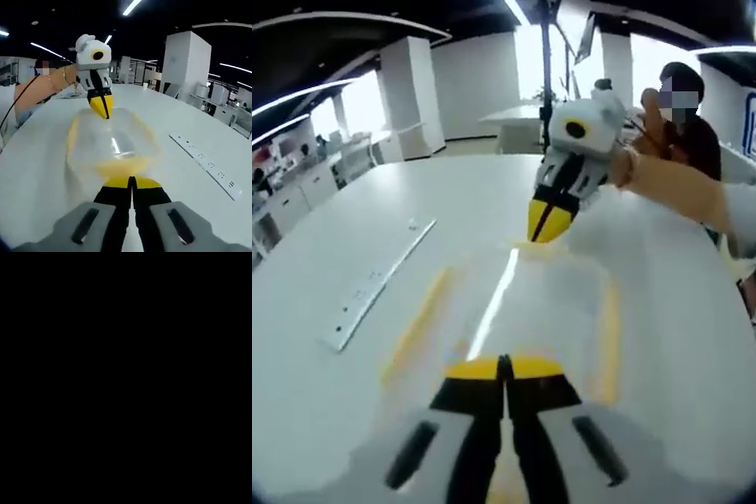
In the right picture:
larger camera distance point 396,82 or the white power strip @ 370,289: Point 396,82
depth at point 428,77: 3.33 m
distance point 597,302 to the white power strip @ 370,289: 0.31 m
